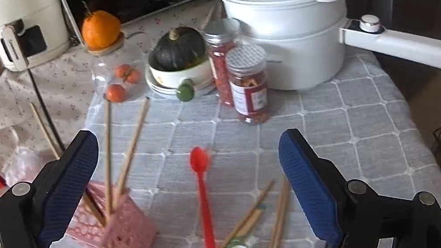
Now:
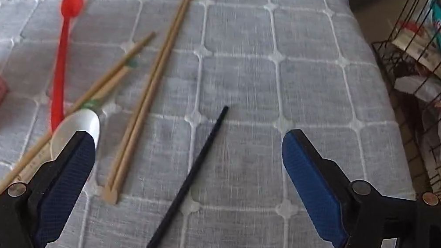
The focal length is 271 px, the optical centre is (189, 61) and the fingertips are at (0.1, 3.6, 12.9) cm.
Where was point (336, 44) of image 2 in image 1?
[404, 158]
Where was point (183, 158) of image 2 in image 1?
out of view
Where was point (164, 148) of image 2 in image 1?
out of view
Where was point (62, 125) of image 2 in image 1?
out of view
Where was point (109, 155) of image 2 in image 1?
out of view
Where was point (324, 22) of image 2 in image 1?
[394, 142]
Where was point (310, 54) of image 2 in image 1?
[386, 173]
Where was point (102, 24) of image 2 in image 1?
[229, 176]
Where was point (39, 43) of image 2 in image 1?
[178, 194]
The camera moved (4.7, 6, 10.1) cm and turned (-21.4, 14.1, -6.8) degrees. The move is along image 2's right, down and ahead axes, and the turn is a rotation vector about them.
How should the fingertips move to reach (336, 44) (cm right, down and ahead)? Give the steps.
Match in image 1: (404, 158)
Lens distortion: too large to triangulate
Estimated depth ~ 25.3 cm
Right of the camera ~ 15.3 cm
Down from the camera ~ -1.7 cm
From the fingertips = (right, down, depth) - fingertips = (15.3, -1.7, 25.3) - (0.1, 3.6, 12.9) = (15.2, -5.3, 12.4) cm
Between the fingers? no
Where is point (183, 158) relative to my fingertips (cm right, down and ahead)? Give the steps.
Match in image 1: out of view, so can't triangulate
Estimated depth ~ 19.2 cm
Right of the camera ~ -0.5 cm
Down from the camera ~ 7.2 cm
From the fingertips = (right, down, depth) - fingertips = (-0.5, 7.2, 19.2) - (0.1, 3.6, 12.9) = (-0.6, 3.6, 6.3) cm
Between the fingers? no
